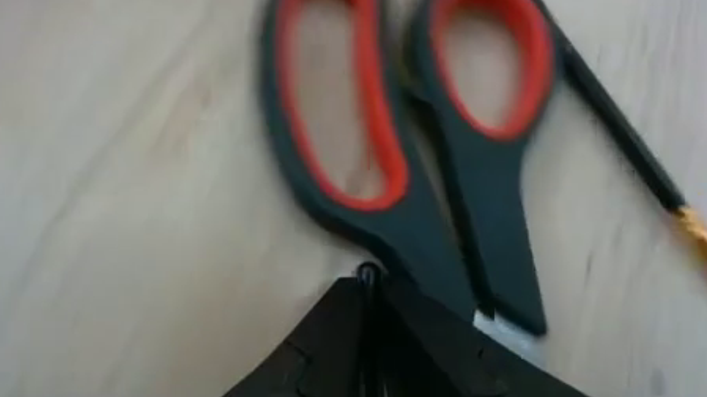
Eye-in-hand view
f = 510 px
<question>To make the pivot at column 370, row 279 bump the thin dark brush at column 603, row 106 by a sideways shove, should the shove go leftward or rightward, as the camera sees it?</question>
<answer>rightward</answer>
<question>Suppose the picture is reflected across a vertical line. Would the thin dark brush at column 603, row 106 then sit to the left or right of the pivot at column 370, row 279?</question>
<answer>left</answer>
